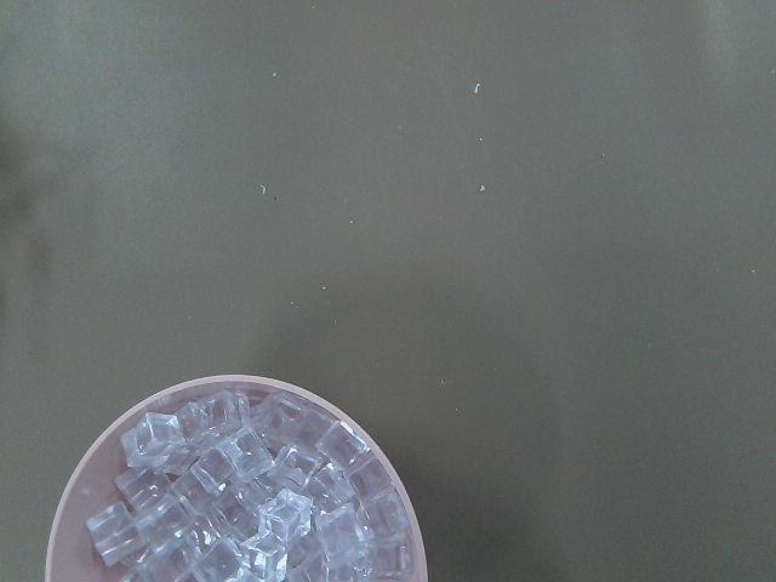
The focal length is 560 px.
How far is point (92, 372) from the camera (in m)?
0.405
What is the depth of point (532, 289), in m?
0.369
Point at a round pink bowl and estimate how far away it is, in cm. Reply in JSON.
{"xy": [74, 560], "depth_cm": 30.2}
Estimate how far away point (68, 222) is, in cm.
42.2
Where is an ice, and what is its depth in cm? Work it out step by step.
Position in the image: (141, 485)
Opposite edges: (125, 496), (160, 473)
Size in pixels = sqrt((160 - 125)^2 + (496 - 473)^2) = 42 px
Actual size ≈ 2.3 cm
Distance from the camera = focal length * actual size / size in pixels = 560 * 2.3 / 42 = 30.7 cm
